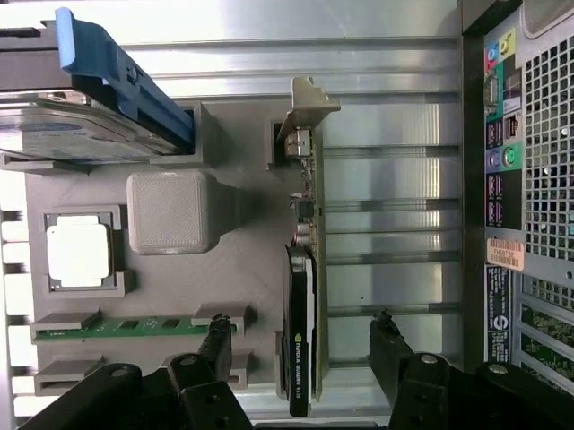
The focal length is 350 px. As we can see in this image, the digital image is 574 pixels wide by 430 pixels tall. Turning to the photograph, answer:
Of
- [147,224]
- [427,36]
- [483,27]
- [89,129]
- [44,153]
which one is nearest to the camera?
[147,224]

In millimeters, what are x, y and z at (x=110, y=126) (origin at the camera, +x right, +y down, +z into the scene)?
(-73, -39, 147)

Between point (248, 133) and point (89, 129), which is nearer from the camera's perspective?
point (89, 129)

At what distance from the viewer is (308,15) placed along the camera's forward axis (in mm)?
256

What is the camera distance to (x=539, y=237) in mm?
195

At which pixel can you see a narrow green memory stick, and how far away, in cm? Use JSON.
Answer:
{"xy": [126, 328], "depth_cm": 24.3}

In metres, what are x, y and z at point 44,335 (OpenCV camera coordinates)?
(-0.164, 0.079, 0.237)

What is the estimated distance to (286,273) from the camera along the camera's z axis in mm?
197

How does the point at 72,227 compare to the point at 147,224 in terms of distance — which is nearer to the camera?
the point at 147,224

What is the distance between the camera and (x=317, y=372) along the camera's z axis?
0.616 ft

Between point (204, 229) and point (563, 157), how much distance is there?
0.180 m

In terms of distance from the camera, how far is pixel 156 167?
0.821 feet

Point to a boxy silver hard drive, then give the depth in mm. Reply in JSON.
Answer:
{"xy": [89, 134], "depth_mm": 158}

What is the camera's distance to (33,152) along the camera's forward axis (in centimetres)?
19.7

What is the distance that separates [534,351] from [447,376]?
7.39 inches

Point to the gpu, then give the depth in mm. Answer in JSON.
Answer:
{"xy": [300, 358], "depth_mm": 186}

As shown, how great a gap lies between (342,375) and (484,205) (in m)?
0.163

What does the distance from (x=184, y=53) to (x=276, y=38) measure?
0.069 metres

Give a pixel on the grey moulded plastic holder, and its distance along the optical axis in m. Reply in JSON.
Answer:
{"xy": [241, 216], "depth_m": 0.258}

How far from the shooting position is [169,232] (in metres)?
0.117

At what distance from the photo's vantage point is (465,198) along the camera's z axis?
0.805 ft

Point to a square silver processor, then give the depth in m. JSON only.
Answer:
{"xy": [78, 253], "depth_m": 0.243}
